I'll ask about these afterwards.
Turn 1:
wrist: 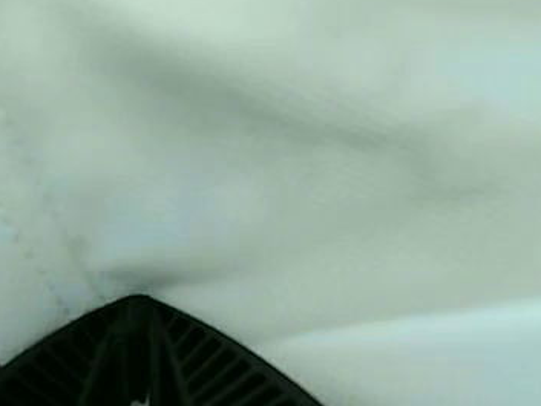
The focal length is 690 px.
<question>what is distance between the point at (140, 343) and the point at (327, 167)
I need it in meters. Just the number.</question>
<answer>0.051</answer>
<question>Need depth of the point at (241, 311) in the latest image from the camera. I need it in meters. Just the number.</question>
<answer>0.150</answer>
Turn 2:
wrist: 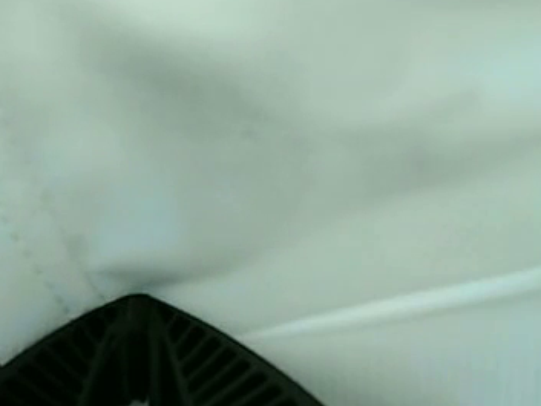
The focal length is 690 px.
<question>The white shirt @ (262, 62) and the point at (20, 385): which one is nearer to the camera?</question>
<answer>point at (20, 385)</answer>
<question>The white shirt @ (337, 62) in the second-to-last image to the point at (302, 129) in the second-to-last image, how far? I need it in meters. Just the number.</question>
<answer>0.015</answer>
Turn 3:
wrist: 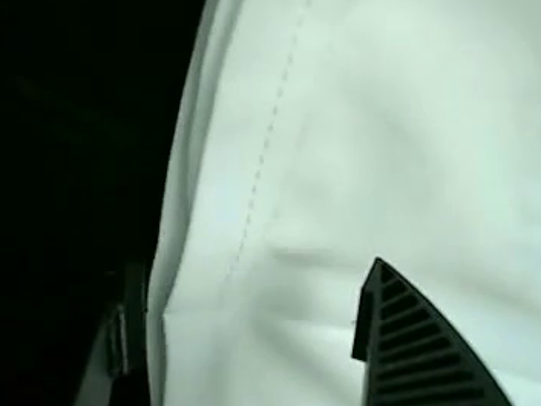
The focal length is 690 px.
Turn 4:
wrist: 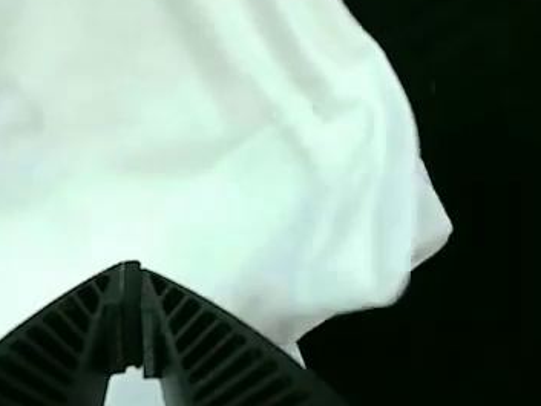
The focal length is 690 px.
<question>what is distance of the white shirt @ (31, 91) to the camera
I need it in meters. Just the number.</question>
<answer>0.178</answer>
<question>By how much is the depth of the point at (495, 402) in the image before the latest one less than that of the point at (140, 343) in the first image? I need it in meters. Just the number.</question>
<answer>0.043</answer>
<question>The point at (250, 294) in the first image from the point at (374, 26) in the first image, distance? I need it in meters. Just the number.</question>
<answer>0.061</answer>
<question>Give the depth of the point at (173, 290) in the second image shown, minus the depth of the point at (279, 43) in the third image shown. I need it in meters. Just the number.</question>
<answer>0.022</answer>
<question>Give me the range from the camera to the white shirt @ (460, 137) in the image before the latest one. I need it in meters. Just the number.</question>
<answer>0.142</answer>
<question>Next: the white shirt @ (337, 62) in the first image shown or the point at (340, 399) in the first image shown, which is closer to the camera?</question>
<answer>white shirt @ (337, 62) in the first image shown</answer>
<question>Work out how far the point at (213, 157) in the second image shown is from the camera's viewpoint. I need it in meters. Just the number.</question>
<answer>0.142</answer>
